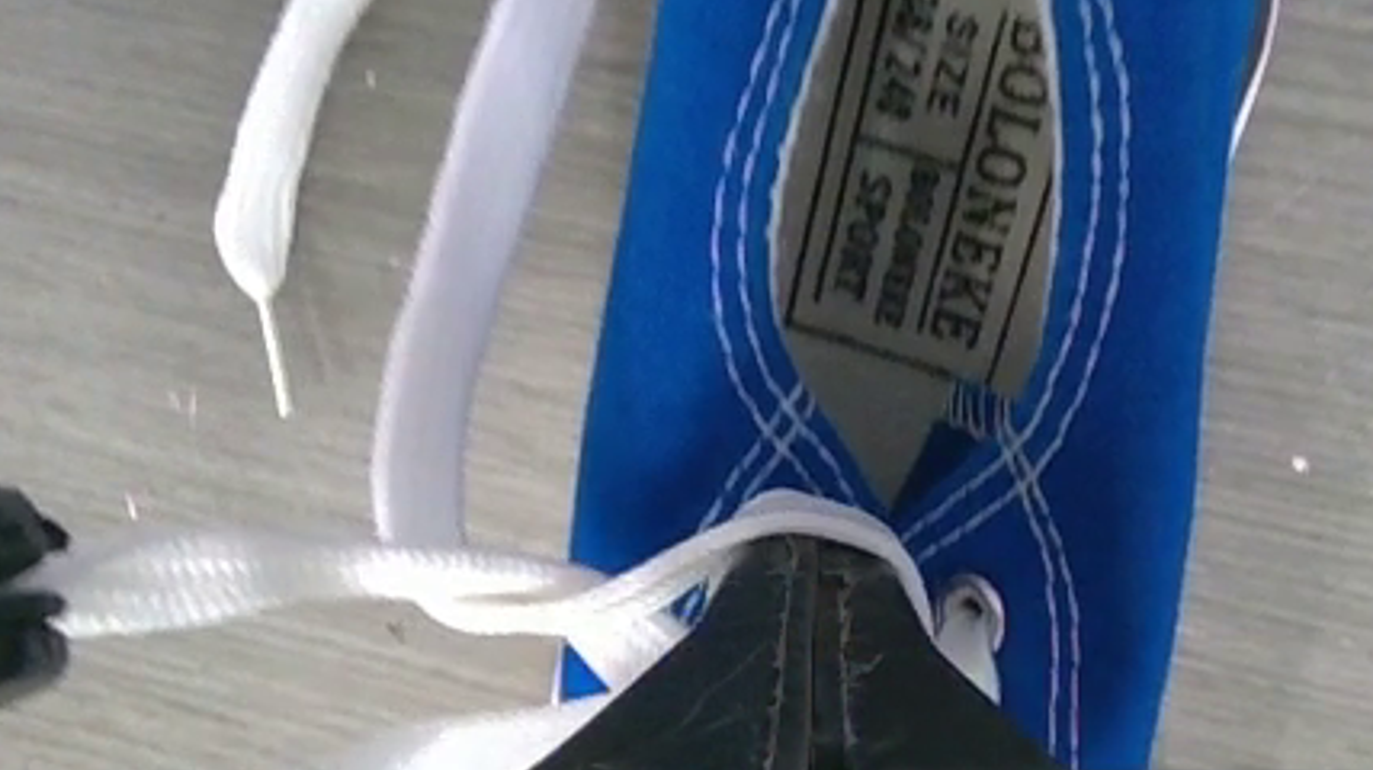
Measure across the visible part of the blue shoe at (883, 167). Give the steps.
Physical size ≈ 5.5 cm
Opposite edges: (640, 128), (1220, 222)
Size in the image = √((1220 - 640)² + (222 - 128)²) = 588 px
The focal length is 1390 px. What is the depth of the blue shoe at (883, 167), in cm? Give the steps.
Distance from the camera = focal length · physical size / size in the image = 1390 · 5.5 / 588 = 13.0 cm
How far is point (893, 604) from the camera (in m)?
0.122
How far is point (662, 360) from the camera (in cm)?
14.0
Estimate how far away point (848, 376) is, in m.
0.152
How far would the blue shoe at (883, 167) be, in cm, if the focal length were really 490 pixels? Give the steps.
Distance from the camera = focal length · physical size / size in the image = 490 · 5.5 / 588 = 4.6 cm
